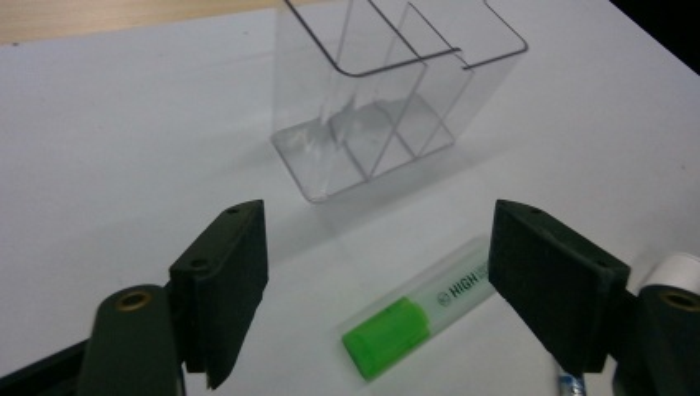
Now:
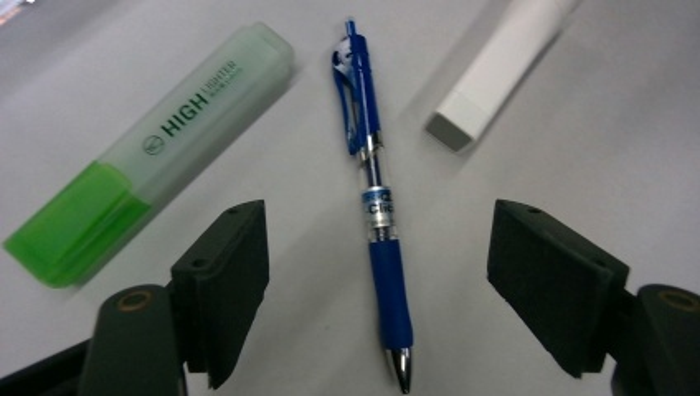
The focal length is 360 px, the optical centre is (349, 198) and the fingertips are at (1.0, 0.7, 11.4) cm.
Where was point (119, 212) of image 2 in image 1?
[420, 336]
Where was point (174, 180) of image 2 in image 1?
[446, 324]
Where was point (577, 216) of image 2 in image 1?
out of view
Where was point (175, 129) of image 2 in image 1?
[457, 292]
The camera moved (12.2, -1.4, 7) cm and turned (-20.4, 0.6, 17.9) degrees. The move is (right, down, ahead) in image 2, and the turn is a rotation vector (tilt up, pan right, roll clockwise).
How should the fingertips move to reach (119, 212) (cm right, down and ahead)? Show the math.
Match in image 1: (420, 336)
Lens distortion: small
Without the rotation = (420, 336) rotated by (20.4, -0.6, -17.9) degrees = (430, 178)
Shift in x = 430 - 119 = 311 px
Pixels from centre = 430 - 349 = 81 px
Depth = (focal length * move right - pixels from centre * move ahead) / shift = (360 * 12.2 - 81 * 7) / 311 = (4392 - 567) / 311 = 3825 / 311 = 12.3 cm
Right of the camera = (x - centre x) * depth / focal length = (119 - 349) * 12.3 / 360 = -7.9 cm
Down from the camera = (y - centre y) * depth / focal length = (212 - 198) * 12.3 / 360 = 0.5 cm
Offset = (right, down, depth) - fingertips = (-7.9, 0.5, 12.3) - (1.0, 0.7, 11.4) = (-8.9, -0.2, 0.9) cm
Between the fingers? no
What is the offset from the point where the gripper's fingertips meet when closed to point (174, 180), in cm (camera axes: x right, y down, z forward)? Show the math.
Match in image 1: (446, 324)
Lens distortion: small
Without the rotation = (446, 324) rotated by (20.4, -0.6, -17.9) degrees = (451, 160)
Shift in x = 451 - 174 = 277 px
Pixels from centre = 451 - 349 = 102 px
Depth = (focal length * move right - pixels from centre * move ahead) / shift = (360 * 12.2 - 102 * 7) / 277 = (4392 - 714) / 277 = 3678 / 277 = 13.3 cm
Right of the camera = (x - centre x) * depth / focal length = (174 - 349) * 13.3 / 360 = -6.5 cm
Down from the camera = (y - centre y) * depth / focal length = (180 - 198) * 13.3 / 360 = -0.7 cm
Offset = (right, down, depth) - fingertips = (-6.5, -0.7, 13.3) - (1.0, 0.7, 11.4) = (-7.5, -1.4, 1.9) cm
Between the fingers? no
